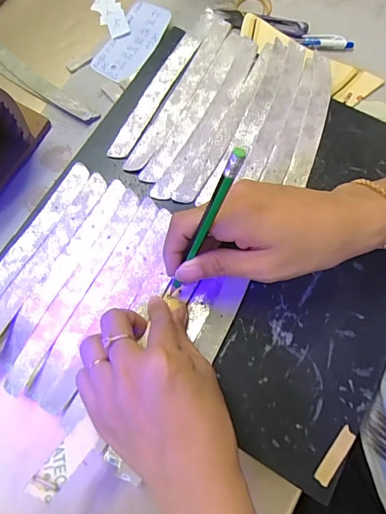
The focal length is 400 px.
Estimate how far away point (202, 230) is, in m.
0.250
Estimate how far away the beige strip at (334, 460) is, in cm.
27.9
